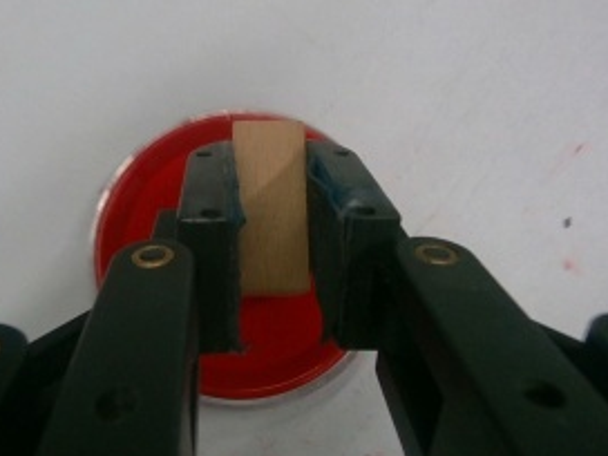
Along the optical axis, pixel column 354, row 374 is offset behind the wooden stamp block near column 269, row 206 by 3.3 cm.
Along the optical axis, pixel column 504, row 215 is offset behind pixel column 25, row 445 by 9.6 cm.
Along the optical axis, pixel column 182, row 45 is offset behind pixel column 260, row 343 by 3.0 cm.
